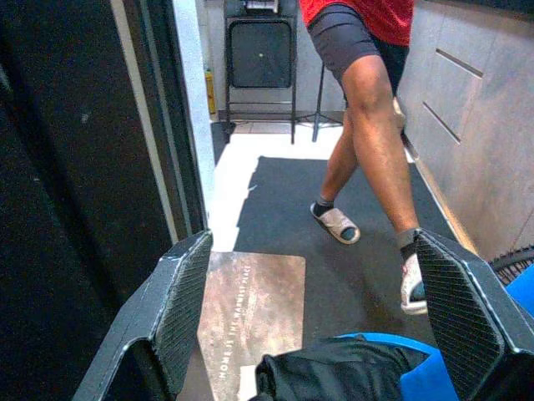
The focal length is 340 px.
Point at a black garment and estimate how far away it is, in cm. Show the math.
Pixel: (342, 39)
Endpoints: (337, 80), (370, 33)
Size in pixels = √((370 - 337)² + (80 - 33)²) = 57 px
Actual size ≈ 13.6 cm
Distance from the camera = focal length · actual size / size in pixels = 340 · 13.6 / 57 = 81.1 cm
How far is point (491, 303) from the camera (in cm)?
7.2
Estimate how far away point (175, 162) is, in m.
0.969
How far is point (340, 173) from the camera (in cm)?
116.6
